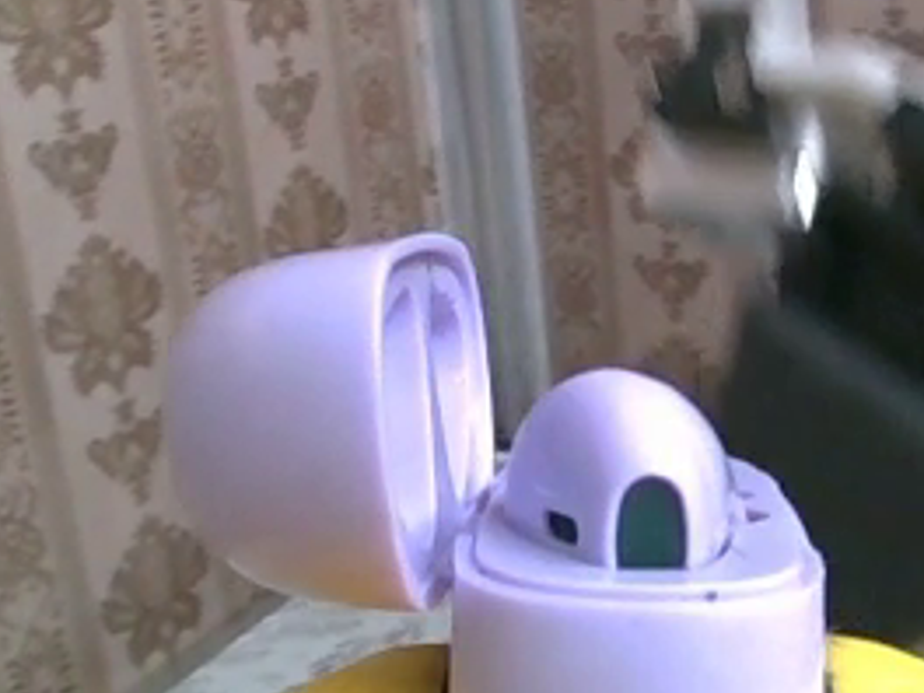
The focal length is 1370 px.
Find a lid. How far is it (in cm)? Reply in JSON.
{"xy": [327, 372], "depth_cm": 6.9}
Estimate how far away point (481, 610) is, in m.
0.07
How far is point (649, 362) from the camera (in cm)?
84.4
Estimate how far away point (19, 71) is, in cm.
56.5
